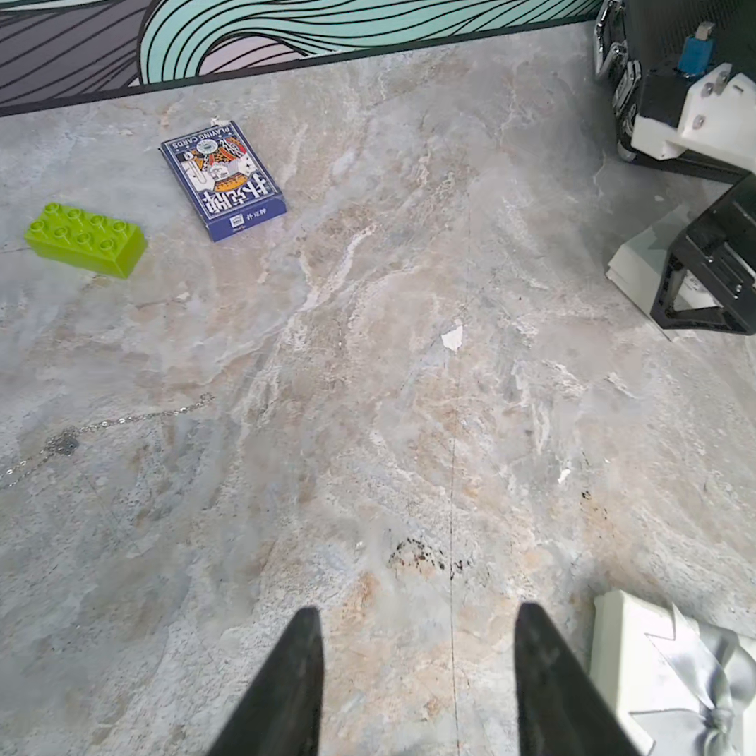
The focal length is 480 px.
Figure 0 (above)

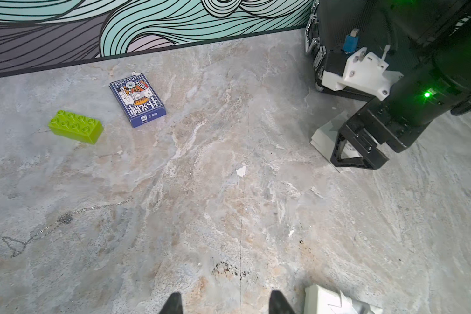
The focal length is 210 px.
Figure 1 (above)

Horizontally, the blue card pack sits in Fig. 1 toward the left.
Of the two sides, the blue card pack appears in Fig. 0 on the left.
